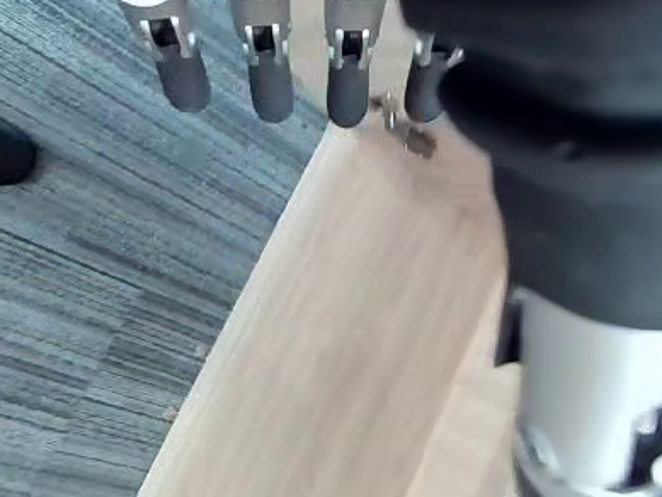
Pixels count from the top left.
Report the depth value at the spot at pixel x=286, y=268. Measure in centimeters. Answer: About 64.3 centimeters
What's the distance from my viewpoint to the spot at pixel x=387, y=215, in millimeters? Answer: About 688 millimeters
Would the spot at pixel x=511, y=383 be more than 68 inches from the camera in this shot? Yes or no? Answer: No
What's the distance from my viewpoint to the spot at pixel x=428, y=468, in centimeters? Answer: About 77.7 centimeters
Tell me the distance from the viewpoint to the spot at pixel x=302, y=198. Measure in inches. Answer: About 26.2 inches
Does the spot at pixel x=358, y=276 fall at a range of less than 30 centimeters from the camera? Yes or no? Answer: No
